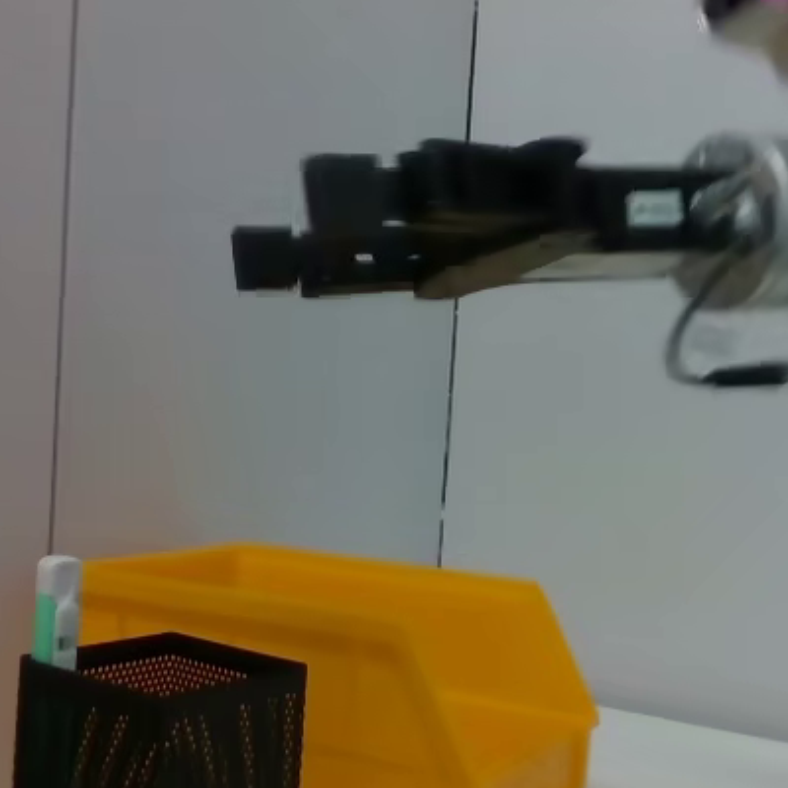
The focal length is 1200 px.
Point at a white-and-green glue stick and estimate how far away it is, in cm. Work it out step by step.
Pixel: (56, 609)
Edges: (53, 664), (61, 556)
Span in the image = √((61 - 53)² + (664 - 556)²) = 108 px
Physical span ≈ 3.7 cm
Distance from the camera = focal length · physical span / span in the image = 1200 · 3.7 / 108 = 41.1 cm
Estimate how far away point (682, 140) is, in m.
0.835
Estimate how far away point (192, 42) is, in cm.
63.5
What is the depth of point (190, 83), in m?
0.638
